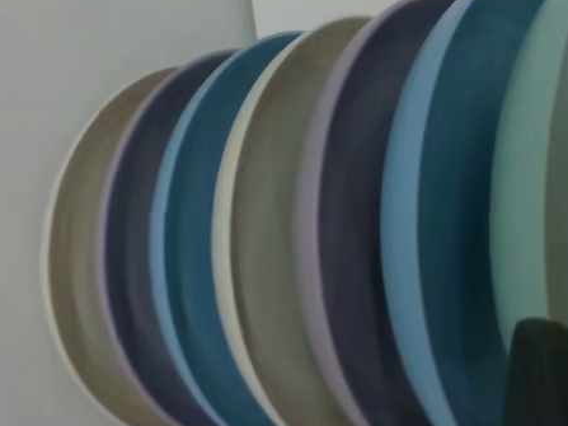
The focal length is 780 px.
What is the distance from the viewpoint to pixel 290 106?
296mm

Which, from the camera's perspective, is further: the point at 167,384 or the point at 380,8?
the point at 380,8

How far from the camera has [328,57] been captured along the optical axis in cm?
31.1

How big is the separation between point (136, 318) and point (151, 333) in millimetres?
10

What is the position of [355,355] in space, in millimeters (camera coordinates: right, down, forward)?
(23, 46, 253)

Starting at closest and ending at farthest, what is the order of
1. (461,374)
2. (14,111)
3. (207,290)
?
(461,374) < (207,290) < (14,111)

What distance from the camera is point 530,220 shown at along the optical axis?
209 millimetres

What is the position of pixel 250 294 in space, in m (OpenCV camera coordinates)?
(-0.012, 0.029, 0.281)

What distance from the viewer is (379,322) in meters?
0.256

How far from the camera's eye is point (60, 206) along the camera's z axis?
368 millimetres

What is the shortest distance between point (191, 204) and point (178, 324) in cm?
4.8

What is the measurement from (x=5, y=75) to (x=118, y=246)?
11.2 cm

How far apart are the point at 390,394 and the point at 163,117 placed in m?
0.164

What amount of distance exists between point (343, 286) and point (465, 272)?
0.129 ft

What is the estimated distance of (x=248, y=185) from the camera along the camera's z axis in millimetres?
284

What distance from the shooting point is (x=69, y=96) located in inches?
15.95

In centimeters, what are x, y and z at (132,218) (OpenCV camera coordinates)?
(-6.5, 0.2, 33.7)

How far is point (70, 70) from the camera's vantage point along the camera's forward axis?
40.9 cm

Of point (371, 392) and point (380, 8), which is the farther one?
point (380, 8)

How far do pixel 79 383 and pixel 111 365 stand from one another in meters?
0.019

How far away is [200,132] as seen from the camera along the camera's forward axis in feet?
1.037

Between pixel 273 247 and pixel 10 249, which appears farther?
pixel 10 249

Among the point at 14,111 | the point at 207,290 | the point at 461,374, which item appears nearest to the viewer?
the point at 461,374
